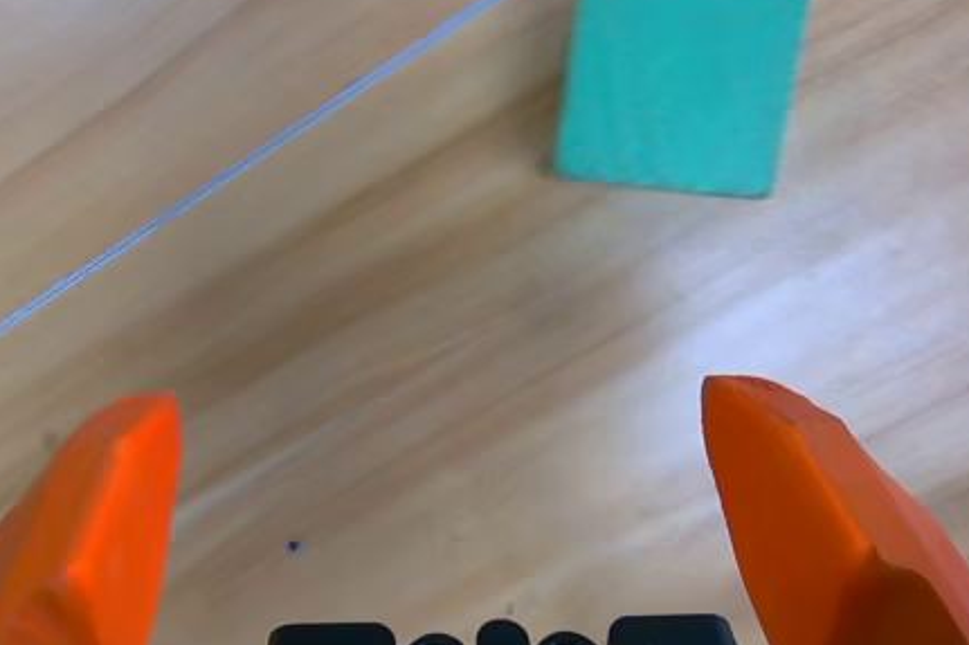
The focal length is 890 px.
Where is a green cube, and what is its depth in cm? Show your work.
Position in the image: (684, 75)
Opposite edges: (565, 61), (792, 86)
Span in the image = √((792 - 565)² + (86 - 61)²) = 228 px
Actual span ≈ 4.1 cm
Depth = focal length · actual span / span in the image = 890 · 4.1 / 228 = 16.0 cm
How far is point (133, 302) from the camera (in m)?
0.227
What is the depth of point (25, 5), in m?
0.216
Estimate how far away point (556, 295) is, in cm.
21.2
